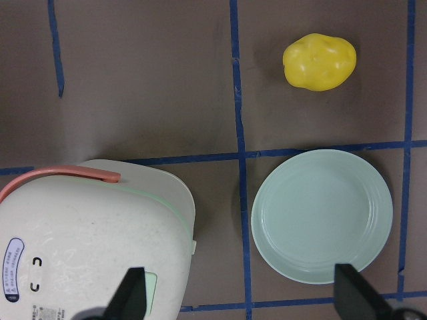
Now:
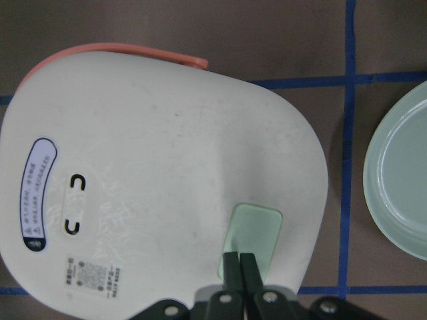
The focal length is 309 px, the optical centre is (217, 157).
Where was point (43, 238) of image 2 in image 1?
[17, 294]
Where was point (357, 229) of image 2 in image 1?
[255, 260]
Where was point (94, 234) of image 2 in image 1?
[48, 291]
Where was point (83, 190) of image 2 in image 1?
[40, 266]
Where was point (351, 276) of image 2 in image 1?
[254, 294]
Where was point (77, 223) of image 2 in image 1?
[38, 284]
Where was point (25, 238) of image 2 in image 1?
[6, 294]
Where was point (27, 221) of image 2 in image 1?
[7, 285]
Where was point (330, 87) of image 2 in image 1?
[228, 161]
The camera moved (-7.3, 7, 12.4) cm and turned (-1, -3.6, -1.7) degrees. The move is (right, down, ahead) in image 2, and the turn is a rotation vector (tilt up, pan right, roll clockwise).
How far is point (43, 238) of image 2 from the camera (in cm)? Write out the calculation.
In image 1: (17, 294)
Lens distortion: small
Corrected for the turn = (17, 294) rotated by (1, 3.6, 1.7) degrees = (41, 277)
Disparity in y = 277 - 238 = 39 px
Pixels from centre = 277 - 157 = 120 px
Depth = (focal length × move down - pixels from centre × move ahead) / disparity = (309 × 7 - 120 × 12.4) / 39 = (2163 - 1488) / 39 = 675 / 39 = 17.3 cm
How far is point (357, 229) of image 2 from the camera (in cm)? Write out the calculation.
In image 1: (255, 260)
Lens distortion: small
Corrected for the turn = (255, 260) rotated by (1, 3.6, 1.7) degrees = (272, 256)
Disparity in x = 272 - 357 = -85 px
Pixels from centre = 272 - 217 = 55 px
Depth = (focal length × move right - pixels from centre × move ahead) / disparity = (309 × (-7.3) - 55 × 12.4) / (-85) = (-2255.7 - 682) / (-85) = -2937.7 / (-85) = 34.6 cm
